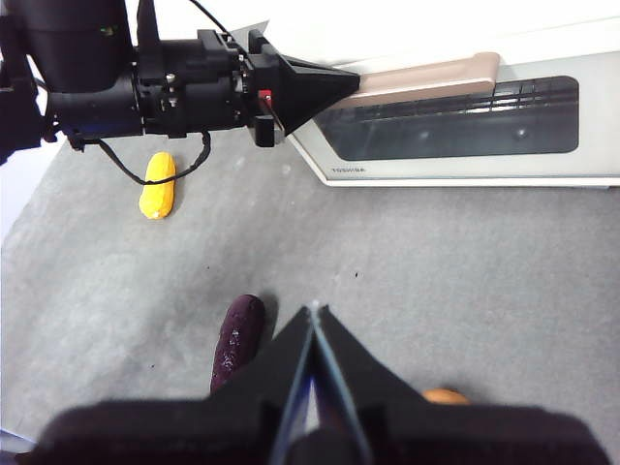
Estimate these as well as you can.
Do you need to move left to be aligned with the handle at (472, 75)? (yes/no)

No.

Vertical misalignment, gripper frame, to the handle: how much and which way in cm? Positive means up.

6

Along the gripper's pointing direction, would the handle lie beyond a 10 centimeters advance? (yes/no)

Yes.

